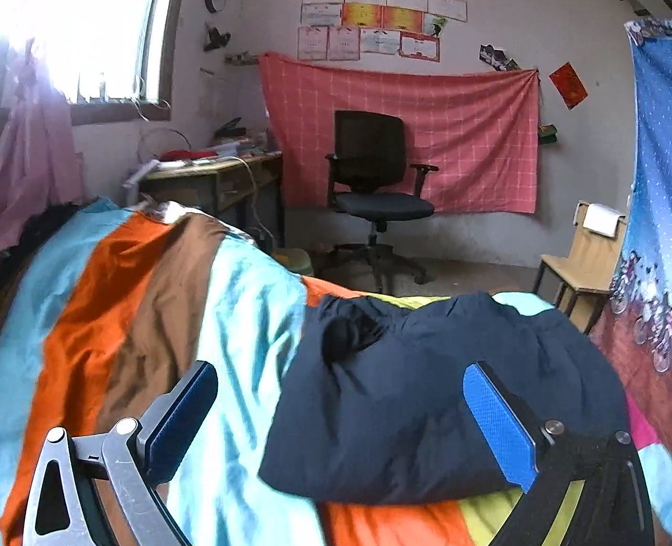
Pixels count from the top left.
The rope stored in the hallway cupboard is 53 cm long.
the spot at 136,230 vs the folded dark jacket at pixel 432,402, which is further away
spot at 136,230

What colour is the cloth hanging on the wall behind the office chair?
Pinkish red

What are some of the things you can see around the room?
Office chair, desk, wooden chair, window, bed, dark garment

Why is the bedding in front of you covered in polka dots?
The bedding doesn't have polka dots; it has wide stripes.

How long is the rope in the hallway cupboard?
The rope in the hallway cupboard is 53 cm long.

I'm wondering how far the folded dark jacket at pixel 432,402 is from the spot at 295,176. (Unit: m)
1.712

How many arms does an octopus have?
Eight

